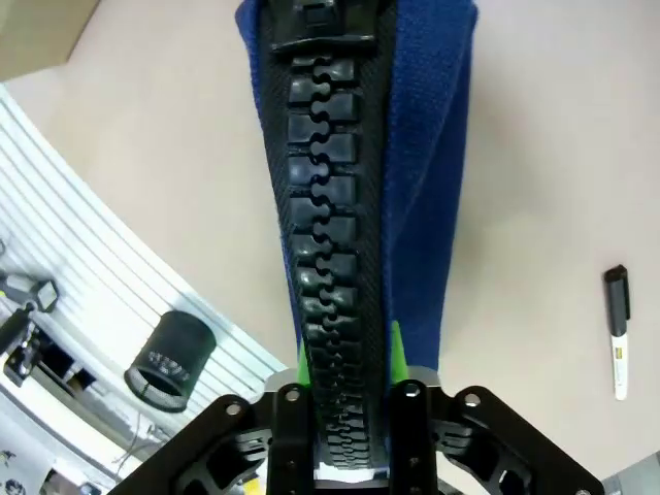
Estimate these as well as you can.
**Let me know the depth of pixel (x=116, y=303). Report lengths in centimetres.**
around 45.0 centimetres

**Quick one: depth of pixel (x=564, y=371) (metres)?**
around 0.216 metres

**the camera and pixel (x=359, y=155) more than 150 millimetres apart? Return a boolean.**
false

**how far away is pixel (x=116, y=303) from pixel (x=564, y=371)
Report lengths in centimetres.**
around 50.9 centimetres

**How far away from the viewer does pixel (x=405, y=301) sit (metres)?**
around 0.184 metres

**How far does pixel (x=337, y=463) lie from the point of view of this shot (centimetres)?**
around 11.0 centimetres

